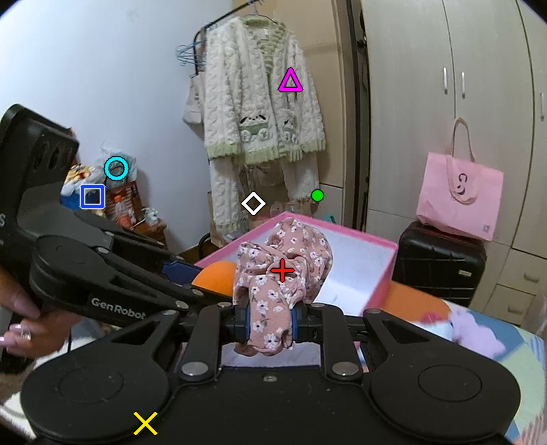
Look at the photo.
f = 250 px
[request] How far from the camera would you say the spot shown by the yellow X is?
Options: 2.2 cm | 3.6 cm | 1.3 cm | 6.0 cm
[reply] 3.6 cm
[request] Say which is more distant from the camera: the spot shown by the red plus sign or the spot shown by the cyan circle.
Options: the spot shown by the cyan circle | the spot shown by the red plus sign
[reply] the spot shown by the cyan circle
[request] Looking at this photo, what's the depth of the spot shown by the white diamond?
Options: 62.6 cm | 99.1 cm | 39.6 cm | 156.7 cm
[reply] 156.7 cm
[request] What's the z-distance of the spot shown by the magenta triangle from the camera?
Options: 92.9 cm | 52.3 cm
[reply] 92.9 cm
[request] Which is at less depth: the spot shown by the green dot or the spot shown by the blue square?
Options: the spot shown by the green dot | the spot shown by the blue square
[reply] the spot shown by the blue square
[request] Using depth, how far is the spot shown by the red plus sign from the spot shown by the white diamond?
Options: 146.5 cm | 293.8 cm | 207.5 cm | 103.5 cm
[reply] 146.5 cm
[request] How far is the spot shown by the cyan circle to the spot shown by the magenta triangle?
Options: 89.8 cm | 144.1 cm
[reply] 89.8 cm
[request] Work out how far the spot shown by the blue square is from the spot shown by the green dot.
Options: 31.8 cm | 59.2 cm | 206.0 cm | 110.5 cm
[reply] 110.5 cm
